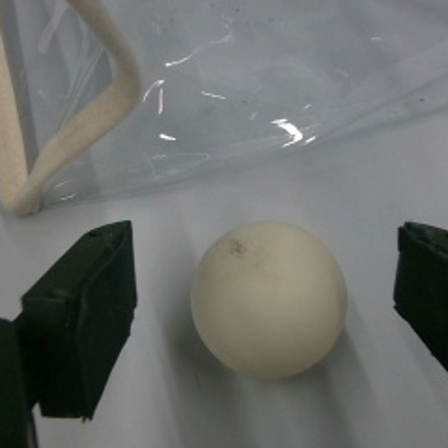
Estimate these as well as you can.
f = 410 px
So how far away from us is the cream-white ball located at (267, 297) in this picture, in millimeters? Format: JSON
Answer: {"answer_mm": 88}
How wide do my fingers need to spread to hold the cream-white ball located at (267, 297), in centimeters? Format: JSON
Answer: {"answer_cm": 3.7}
